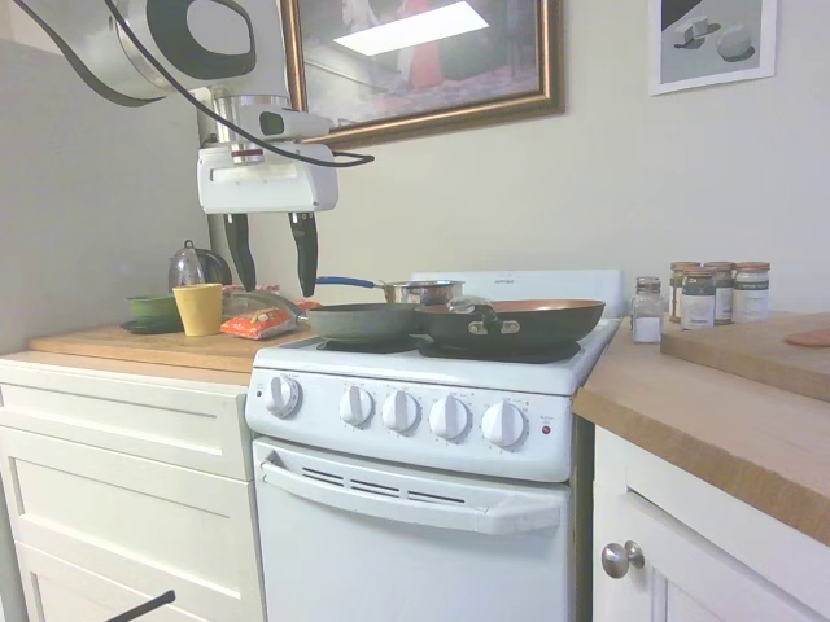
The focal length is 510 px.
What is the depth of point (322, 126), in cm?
56.2
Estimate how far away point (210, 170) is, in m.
0.63
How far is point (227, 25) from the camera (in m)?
0.48
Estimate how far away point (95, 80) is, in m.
0.52
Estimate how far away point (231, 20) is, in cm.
48.5
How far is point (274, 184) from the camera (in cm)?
57.7
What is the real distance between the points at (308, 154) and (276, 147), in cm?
4.0
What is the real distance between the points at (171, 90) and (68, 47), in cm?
10.3
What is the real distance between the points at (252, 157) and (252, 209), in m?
0.06
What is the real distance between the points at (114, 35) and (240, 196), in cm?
19.3
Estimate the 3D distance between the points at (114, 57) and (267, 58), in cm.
14.4
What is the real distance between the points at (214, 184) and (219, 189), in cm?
1.0
